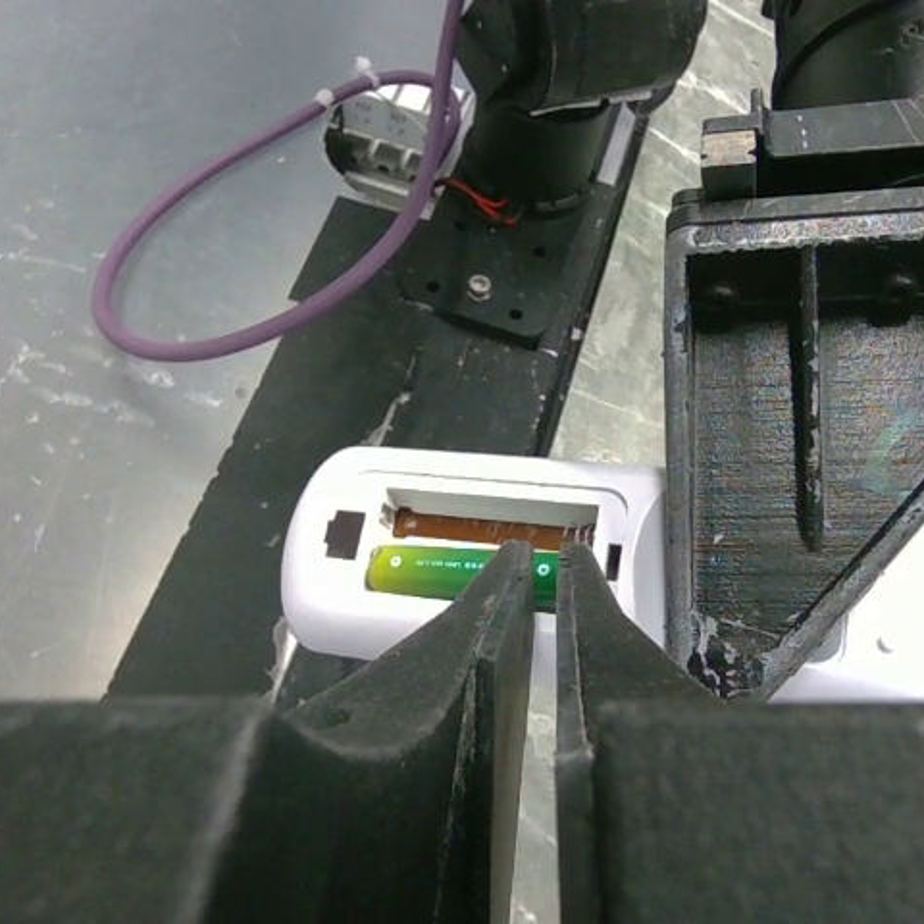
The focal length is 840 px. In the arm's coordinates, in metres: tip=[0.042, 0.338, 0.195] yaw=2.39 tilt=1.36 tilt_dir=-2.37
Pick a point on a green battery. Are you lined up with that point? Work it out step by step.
Green battery: at (439, 570)
Going straight down, the gripper lands at: (457, 734)
Gap right in the image ~ -0.018 m
Gap up in the image ~ 0.003 m
Image right, in the arm's axes = (cos(yaw), sin(yaw)) = (cos(2.39), sin(2.39)) = (-0.731, 0.683)
Image up, in the arm's axes = (-sin(yaw), cos(yaw)) = (-0.683, -0.731)
Move = gap right * image right + gap up * image up = -0.018 * (-0.731, 0.683) + 0.003 * (-0.683, -0.731) = (0.011, -0.014) m
Target = tip + move = (0.042, 0.338) + (0.011, -0.014) = (0.053, 0.324) m
Length of the move = sqrt(0.011**2 + (-0.014)**2) = 0.018 m
Lined up (within 0.02 m)? 0.018 < 0.02, so yes
